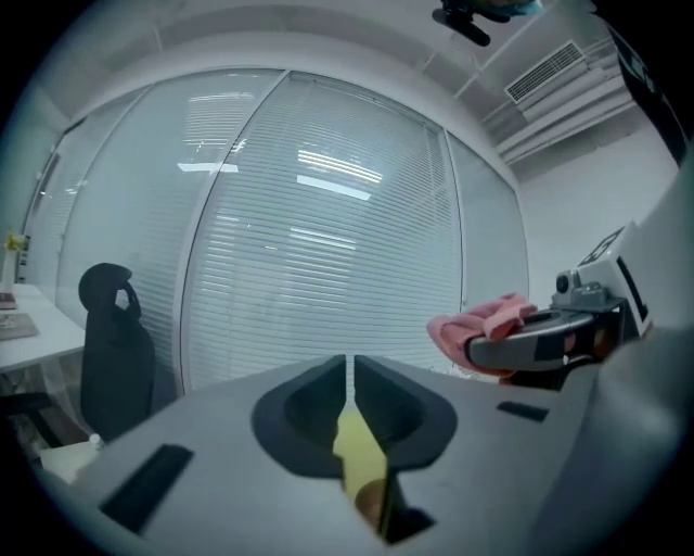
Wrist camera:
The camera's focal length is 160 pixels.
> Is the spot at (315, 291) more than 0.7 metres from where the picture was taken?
nope
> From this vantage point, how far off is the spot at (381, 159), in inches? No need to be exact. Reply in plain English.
The z-distance from the camera to the spot at (381, 159) is 24 inches.
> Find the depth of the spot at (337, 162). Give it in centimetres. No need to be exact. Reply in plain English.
The range from the camera to the spot at (337, 162) is 56 centimetres.
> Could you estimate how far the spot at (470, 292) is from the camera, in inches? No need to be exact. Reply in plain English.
The distance from the camera to the spot at (470, 292) is 26 inches.
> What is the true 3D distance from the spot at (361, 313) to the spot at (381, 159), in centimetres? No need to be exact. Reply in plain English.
The real-world distance between the spot at (361, 313) and the spot at (381, 159) is approximately 65 centimetres.
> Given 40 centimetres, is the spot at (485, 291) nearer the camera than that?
nope
